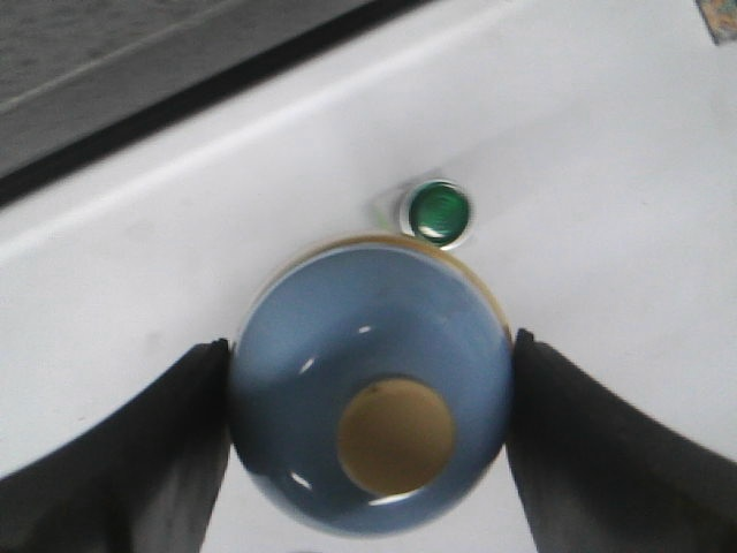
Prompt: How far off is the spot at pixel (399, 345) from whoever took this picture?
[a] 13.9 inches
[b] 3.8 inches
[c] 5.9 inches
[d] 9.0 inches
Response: [b]

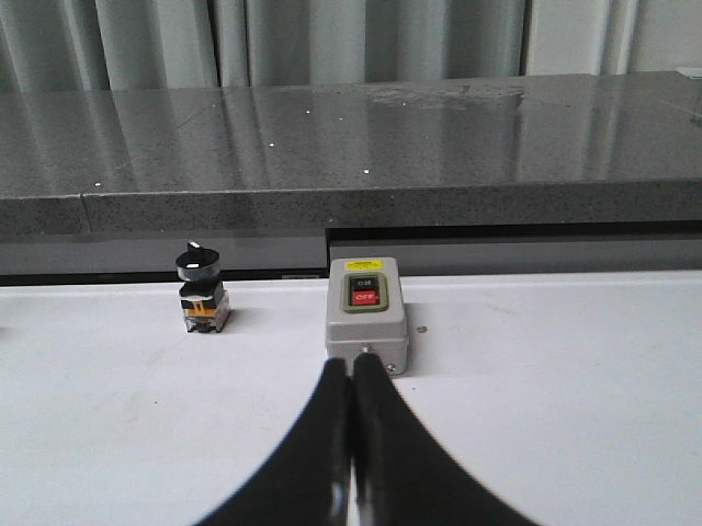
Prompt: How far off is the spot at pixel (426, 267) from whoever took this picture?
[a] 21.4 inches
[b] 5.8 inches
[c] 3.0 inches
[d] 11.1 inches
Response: [a]

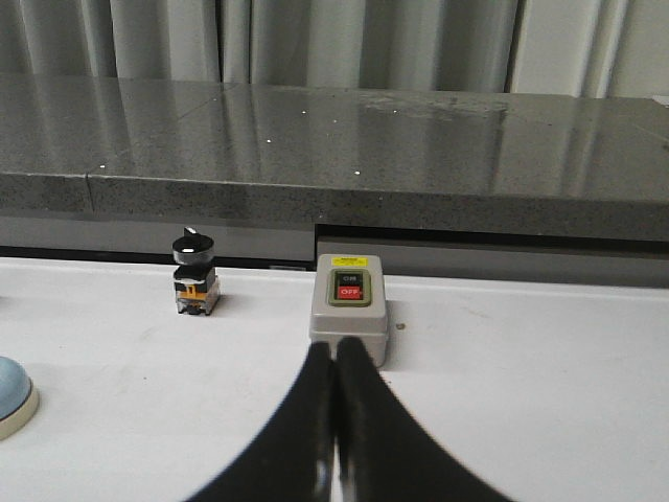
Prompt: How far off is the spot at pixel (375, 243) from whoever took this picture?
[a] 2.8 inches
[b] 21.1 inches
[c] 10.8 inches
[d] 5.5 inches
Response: [b]

